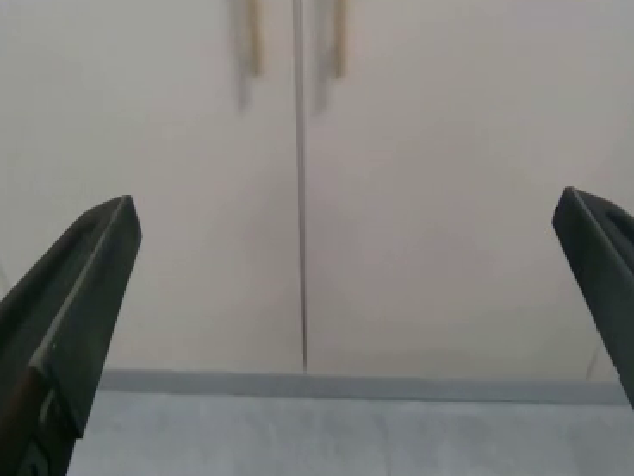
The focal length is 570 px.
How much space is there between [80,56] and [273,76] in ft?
0.65

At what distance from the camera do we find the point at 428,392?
0.90m

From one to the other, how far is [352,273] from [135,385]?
44.0 cm

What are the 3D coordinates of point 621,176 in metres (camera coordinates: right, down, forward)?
(0.338, -0.068, 0.628)

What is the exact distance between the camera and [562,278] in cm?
71.1

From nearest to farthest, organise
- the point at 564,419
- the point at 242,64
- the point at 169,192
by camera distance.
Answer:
the point at 242,64 < the point at 169,192 < the point at 564,419

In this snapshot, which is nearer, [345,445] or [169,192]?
[169,192]

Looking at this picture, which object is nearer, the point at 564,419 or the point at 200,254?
the point at 200,254

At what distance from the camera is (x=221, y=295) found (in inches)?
29.08

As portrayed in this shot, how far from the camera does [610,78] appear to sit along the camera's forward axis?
1.861 ft

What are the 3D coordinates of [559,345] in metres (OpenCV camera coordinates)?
(0.331, 0.148, 0.774)

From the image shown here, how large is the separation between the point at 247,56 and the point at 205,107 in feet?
0.24

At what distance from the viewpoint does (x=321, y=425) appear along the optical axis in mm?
876

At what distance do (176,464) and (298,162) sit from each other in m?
0.49

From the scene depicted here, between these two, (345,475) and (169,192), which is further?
(345,475)

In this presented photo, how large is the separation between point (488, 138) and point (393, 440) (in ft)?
1.61

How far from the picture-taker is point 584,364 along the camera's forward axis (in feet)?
2.60

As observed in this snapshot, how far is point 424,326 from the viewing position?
2.501 ft

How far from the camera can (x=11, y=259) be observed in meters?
0.71

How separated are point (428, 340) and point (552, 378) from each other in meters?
0.20

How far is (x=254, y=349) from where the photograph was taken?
0.79 m

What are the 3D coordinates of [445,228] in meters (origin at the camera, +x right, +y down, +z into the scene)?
(0.152, -0.011, 0.673)

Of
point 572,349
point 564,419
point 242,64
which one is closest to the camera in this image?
point 242,64
